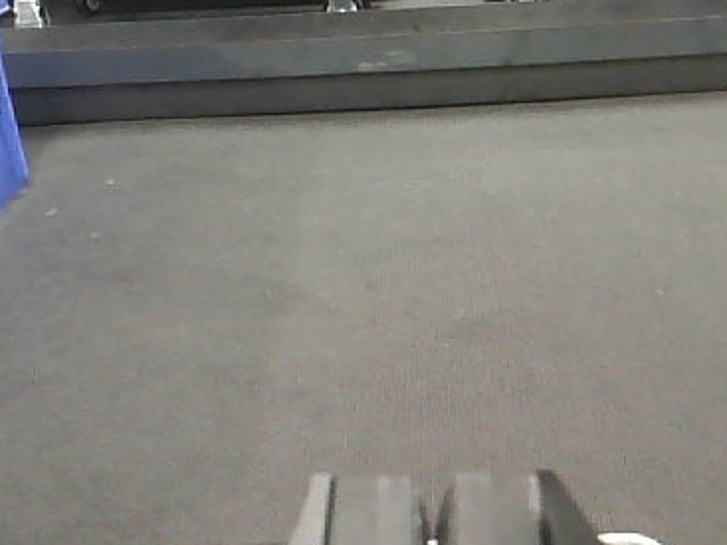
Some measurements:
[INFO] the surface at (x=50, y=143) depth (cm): 101.0
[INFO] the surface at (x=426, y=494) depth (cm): 47.9
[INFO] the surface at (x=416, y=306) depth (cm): 65.2
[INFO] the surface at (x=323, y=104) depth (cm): 101.8
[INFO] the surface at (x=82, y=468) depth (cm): 53.1
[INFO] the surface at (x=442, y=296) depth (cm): 66.2
